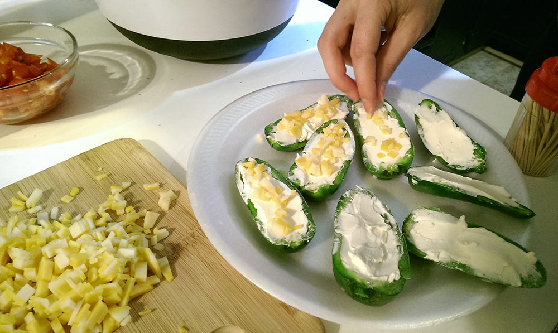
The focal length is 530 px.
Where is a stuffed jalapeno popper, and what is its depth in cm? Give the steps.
Position in the image: (471, 249)
Edge pixels: (403, 222), (545, 278)
Apparent size = sqrt((545 - 403)**2 + (278 - 222)**2) = 153 px
Actual size ~ 9.6 cm
Distance = focal length * actual size / apparent size = 530 * 9.6 / 153 = 33.3 cm
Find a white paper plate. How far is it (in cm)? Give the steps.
Position in the image: (316, 258)
Edge pixels: (187, 169), (525, 244)
Apparent size = sqrt((525 - 187)**2 + (244 - 169)**2) = 346 px
Actual size ~ 24.2 cm
Distance = focal length * actual size / apparent size = 530 * 24.2 / 346 = 37.1 cm
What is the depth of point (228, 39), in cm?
50.3
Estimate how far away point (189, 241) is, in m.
0.382
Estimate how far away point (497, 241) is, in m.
0.335
